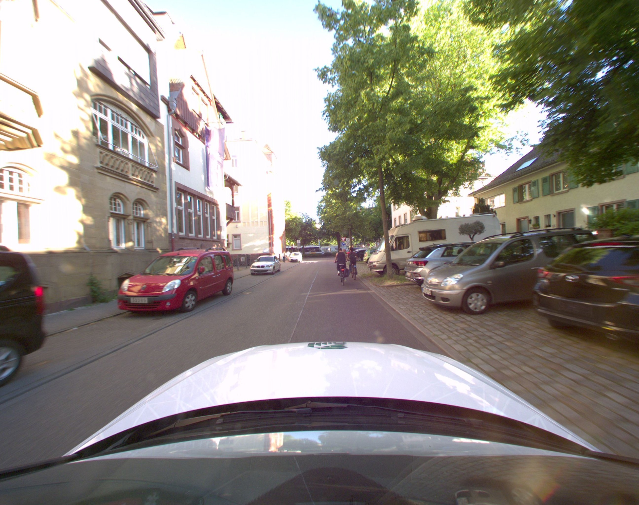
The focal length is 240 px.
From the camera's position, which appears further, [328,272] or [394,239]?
[328,272]

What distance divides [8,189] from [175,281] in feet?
14.6

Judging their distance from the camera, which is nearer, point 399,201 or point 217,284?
point 217,284

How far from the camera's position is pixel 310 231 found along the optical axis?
182ft

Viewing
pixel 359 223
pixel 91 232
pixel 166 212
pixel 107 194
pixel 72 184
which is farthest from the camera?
pixel 359 223

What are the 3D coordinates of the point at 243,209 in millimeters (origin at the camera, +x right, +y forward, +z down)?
(-11681, 34907, -5988)

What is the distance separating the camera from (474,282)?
517 cm

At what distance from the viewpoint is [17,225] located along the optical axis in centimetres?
610

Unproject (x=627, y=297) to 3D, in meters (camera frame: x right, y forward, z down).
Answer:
(3.53, 2.78, 0.53)

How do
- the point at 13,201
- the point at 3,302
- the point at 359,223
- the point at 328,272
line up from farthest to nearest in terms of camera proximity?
the point at 359,223, the point at 328,272, the point at 13,201, the point at 3,302

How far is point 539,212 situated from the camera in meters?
18.2

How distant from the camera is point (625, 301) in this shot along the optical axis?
108 inches

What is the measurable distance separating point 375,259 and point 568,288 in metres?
9.16

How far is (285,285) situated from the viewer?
11664 millimetres

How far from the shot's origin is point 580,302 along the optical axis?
3260 millimetres

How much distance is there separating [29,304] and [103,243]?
6.16 meters

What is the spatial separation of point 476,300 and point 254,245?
3274 centimetres

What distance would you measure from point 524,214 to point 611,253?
2099cm

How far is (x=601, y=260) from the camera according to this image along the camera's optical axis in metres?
3.22

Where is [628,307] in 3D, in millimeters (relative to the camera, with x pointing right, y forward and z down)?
(3529, 2772, 650)

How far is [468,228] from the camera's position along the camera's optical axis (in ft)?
40.1

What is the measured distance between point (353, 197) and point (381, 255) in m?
3.40

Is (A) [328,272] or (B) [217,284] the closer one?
(B) [217,284]
